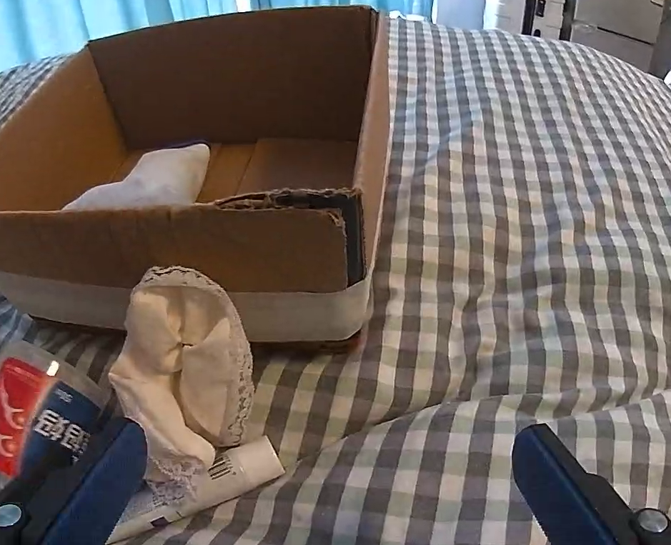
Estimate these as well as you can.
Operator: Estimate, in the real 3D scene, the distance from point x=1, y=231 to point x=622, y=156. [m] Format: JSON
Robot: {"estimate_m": 0.408}
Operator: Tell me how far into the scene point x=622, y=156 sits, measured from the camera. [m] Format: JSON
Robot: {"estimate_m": 0.290}
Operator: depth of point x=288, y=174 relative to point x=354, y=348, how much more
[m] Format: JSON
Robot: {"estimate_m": 0.087}
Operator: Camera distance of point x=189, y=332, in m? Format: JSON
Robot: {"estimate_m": 0.159}
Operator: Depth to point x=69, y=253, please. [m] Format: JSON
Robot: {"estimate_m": 0.163}
